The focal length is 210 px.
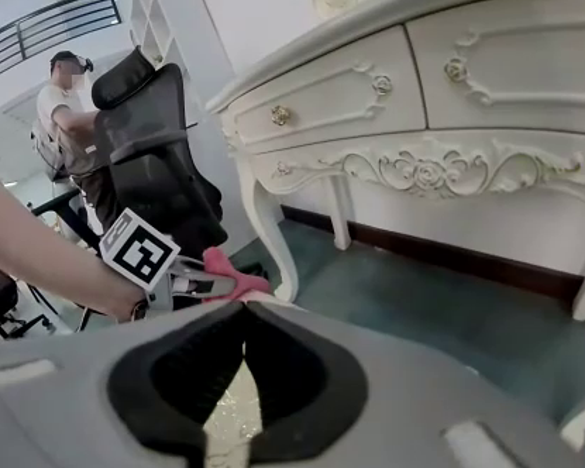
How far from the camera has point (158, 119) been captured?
0.647 meters

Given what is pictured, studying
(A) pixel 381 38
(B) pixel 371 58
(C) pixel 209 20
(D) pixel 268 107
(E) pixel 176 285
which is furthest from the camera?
(C) pixel 209 20

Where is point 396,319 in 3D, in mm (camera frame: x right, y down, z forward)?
(361, 296, 716)

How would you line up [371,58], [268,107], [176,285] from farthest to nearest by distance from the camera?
1. [268,107]
2. [176,285]
3. [371,58]

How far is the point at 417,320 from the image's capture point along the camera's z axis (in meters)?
0.680

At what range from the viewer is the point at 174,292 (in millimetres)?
256

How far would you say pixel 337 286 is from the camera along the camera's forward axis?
2.949 feet

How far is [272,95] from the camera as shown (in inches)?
12.18

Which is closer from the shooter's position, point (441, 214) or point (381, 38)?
point (381, 38)

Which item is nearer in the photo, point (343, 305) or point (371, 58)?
point (371, 58)

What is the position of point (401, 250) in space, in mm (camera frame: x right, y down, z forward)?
(459, 76, 894)

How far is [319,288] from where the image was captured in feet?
3.015

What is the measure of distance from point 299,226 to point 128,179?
3.185 ft

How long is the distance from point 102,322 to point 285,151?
5.096 ft

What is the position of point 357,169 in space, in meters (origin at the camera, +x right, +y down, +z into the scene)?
(0.100, -0.094, 0.314)

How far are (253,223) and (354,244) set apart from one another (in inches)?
22.88

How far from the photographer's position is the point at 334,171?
344mm

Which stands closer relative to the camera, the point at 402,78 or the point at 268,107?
the point at 402,78

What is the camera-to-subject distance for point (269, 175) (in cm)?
44.9

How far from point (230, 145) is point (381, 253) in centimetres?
77.9

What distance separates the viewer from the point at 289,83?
28.2cm

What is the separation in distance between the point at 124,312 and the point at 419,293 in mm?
862

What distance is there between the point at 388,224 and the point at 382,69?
2.503 feet
